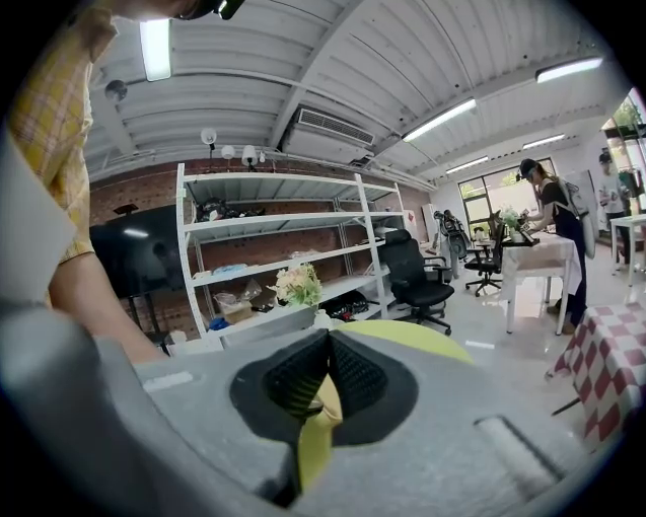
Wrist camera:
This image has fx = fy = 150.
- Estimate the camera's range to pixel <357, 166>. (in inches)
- 113.5in
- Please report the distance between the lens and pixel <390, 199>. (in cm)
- 281.3cm
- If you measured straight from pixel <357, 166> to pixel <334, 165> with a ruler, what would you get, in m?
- 0.646m
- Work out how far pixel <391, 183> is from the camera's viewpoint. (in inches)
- 149.9in
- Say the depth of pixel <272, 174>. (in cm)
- 140.0cm
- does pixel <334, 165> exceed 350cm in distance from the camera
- no
